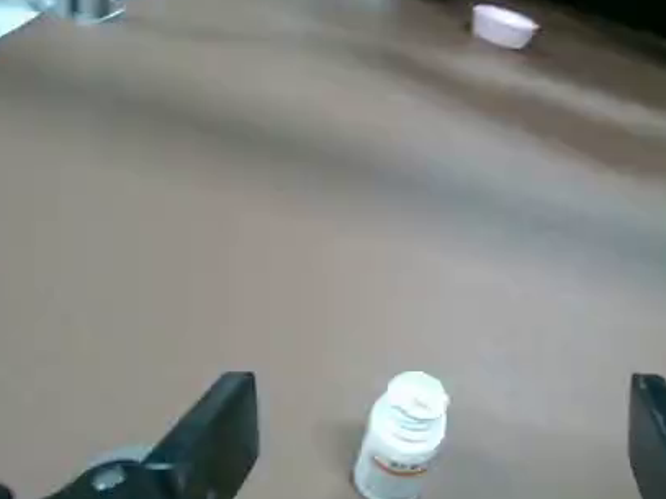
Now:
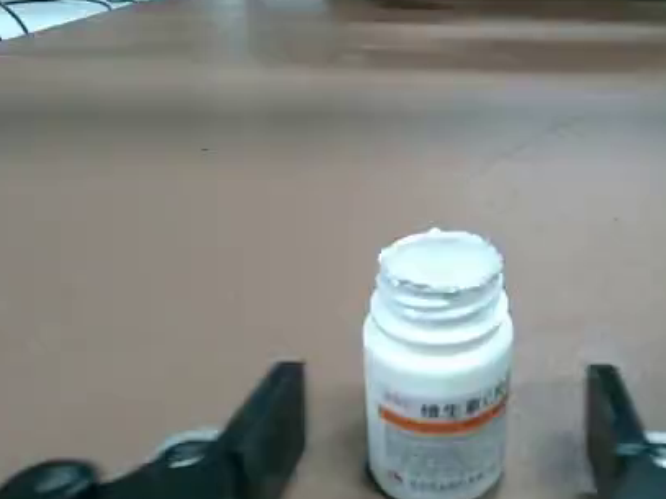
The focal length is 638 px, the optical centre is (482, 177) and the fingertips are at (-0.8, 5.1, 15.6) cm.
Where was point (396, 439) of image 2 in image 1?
[373, 470]
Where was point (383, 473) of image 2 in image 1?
[360, 482]
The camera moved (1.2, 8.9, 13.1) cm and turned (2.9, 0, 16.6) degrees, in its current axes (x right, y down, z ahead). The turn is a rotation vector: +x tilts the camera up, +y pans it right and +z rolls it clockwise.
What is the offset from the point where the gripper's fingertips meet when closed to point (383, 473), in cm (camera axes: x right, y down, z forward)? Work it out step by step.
Same point in image 1: (360, 482)
Lens distortion: small
Corrected for the turn = (360, 482) rotated by (-2.9, 0, -16.6) degrees = (456, 545)
Disparity in x = 456 − 383 = 73 px
Pixels from centre = 456 − 482 = -26 px
Depth = (focal length × move right − pixels from centre × move ahead) ÷ disparity = (638 × 1.2 − (-26) × 13.1) ÷ 73 = (765.6 − (-340.6)) ÷ 73 = 1106.2 ÷ 73 = 15.2 cm
Right of the camera = (x − centre x) × depth ÷ focal length = (383 − 482) × 15.2 ÷ 638 = -2.4 cm
Down from the camera = (y − centre y) × depth ÷ focal length = (473 − 177) × 15.2 ÷ 638 = 7.1 cm
Offset = (right, down, depth) − fingertips = (-2.4, 7.1, 15.2) − (-0.8, 5.1, 15.6) = (-1.6, 2.0, -0.4) cm
Between the fingers? no
